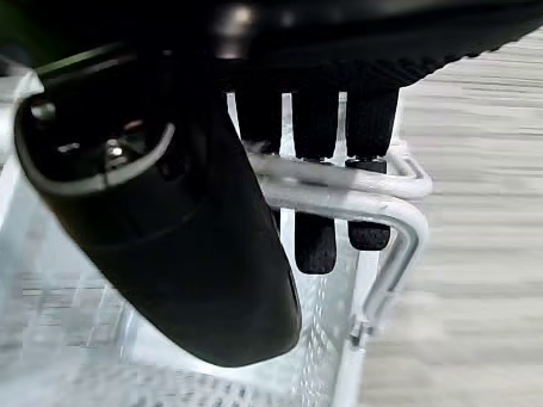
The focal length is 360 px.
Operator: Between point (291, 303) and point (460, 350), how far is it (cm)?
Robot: 65.8
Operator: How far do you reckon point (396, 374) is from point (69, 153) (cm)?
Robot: 65.3
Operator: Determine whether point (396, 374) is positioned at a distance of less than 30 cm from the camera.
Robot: No
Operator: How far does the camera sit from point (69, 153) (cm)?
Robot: 5.1
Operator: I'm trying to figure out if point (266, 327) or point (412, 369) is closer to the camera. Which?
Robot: point (266, 327)
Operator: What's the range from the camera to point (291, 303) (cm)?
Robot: 8.2
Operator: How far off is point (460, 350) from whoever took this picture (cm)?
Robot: 60.8
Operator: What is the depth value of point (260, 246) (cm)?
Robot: 6.5
